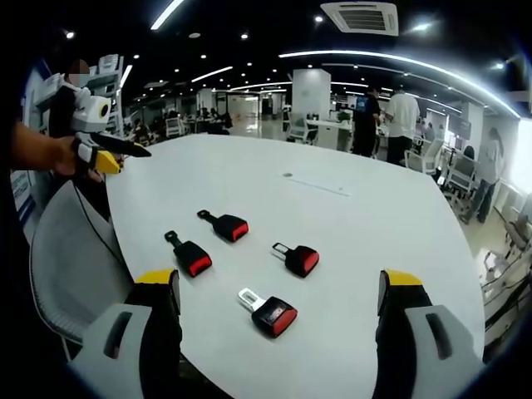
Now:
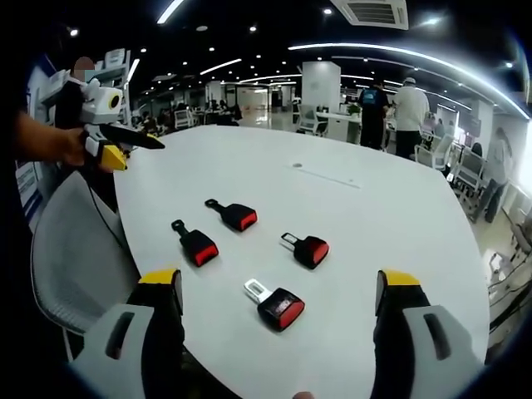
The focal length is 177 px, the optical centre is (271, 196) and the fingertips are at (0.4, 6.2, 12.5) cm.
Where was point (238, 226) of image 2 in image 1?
[231, 237]
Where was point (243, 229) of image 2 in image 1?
[235, 239]
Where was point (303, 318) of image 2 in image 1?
[296, 325]
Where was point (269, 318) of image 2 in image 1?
[263, 325]
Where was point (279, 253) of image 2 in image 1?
[271, 262]
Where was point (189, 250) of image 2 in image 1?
[183, 261]
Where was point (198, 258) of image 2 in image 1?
[192, 269]
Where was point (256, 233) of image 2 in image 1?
[248, 244]
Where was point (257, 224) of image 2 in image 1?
[248, 235]
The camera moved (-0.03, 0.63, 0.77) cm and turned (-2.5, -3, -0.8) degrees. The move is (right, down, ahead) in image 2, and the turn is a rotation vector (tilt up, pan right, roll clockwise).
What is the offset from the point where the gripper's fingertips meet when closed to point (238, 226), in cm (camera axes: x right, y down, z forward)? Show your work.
Same point in image 1: (231, 237)
Lens distortion: small
With the camera's turn undone = (231, 237) rotated by (2.5, 3, 0.8) degrees = (240, 228)
Disparity in x = 240 - 238 = 2 px, too small to triangulate
Depth ≈ 35.3 cm
Right of the camera ≈ -6.8 cm
Down from the camera ≈ 6.2 cm
From the fingertips = (right, down, depth) - fingertips = (-6.8, 6.2, 35.3) - (0.4, 6.2, 12.5) = (-7.2, 0.0, 22.8) cm
Between the fingers? no
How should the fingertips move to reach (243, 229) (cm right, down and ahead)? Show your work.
Same point in image 1: (235, 239)
Lens distortion: small
With the camera's turn undone = (235, 239) rotated by (2.5, 3, 0.8) degrees = (244, 230)
Disparity in x = 244 - 243 = 1 px, too small to triangulate
Depth ≈ 35.5 cm
Right of the camera ≈ -5.9 cm
Down from the camera ≈ 6.7 cm
From the fingertips = (right, down, depth) - fingertips = (-5.9, 6.7, 35.5) - (0.4, 6.2, 12.5) = (-6.3, 0.5, 23.0) cm
Between the fingers? no
